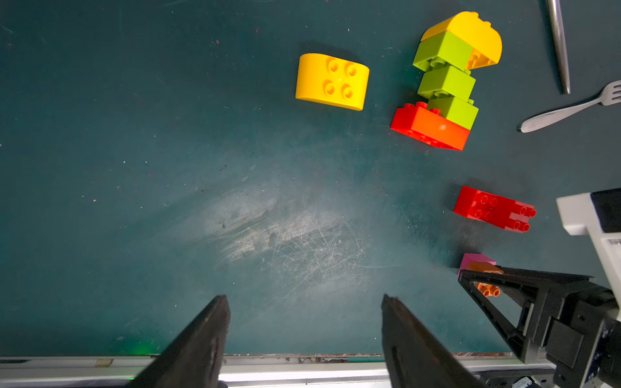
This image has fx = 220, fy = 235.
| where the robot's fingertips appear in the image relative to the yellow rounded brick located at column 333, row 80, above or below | below |
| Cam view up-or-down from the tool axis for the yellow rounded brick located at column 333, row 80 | up |
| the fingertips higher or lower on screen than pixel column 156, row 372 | higher |
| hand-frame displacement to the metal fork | right by 30.9 centimeters, up by 4.0 centimeters, forward by 21.3 centimeters |
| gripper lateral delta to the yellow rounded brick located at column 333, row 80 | right by 2.1 centimeters |
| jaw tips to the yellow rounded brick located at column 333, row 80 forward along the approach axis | 13.1 centimeters |
